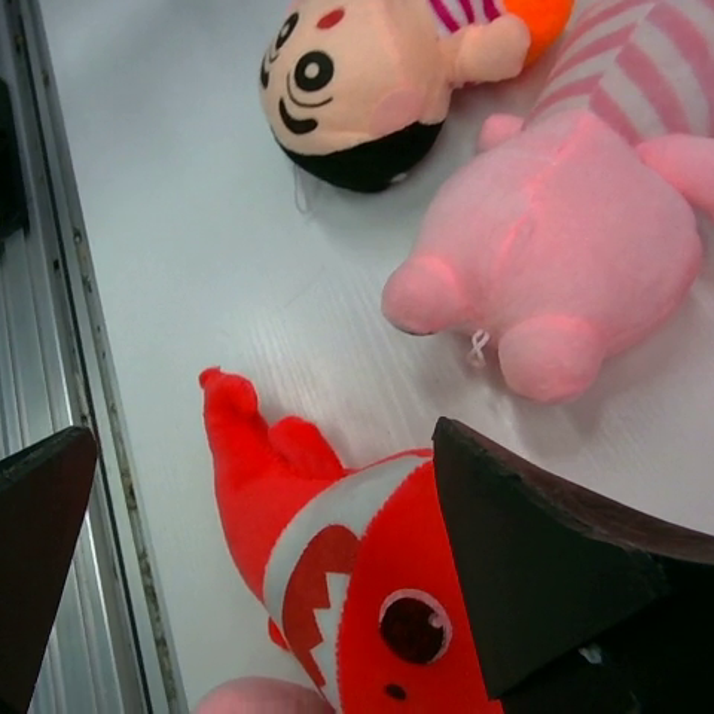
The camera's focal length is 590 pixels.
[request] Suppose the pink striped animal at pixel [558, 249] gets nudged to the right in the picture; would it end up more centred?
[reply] No
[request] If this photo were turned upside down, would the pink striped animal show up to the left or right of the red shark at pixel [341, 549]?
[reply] Left
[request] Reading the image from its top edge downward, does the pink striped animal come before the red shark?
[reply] Yes
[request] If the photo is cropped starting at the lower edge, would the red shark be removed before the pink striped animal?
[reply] Yes
